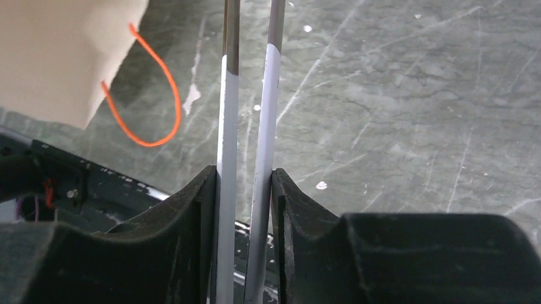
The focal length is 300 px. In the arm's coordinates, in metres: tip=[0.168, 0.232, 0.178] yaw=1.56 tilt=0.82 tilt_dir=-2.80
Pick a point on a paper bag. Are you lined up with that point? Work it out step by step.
Paper bag: pixel (81, 7)
Going straight down, the gripper lands at: (245, 175)
Offset right in the image ~ -0.261 m
Offset up in the image ~ 0.148 m
Image right, in the arm's axes = (cos(yaw), sin(yaw)) = (cos(1.56), sin(1.56)) = (0.011, 1.000)
Image up, in the arm's axes = (-sin(yaw), cos(yaw)) = (-1.000, 0.011)
Move = offset right * image right + offset up * image up = -0.261 * (0.011, 1.000) + 0.148 * (-1.000, 0.011) = (-0.151, -0.259) m
Goal = tip + move = (0.168, 0.232) + (-0.151, -0.259) = (0.017, -0.027) m
Distance to move = sqrt((-0.151)**2 + (-0.259)**2) = 0.300 m
Lined up (within 0.02 m)? 0.300 >= 0.02, so no
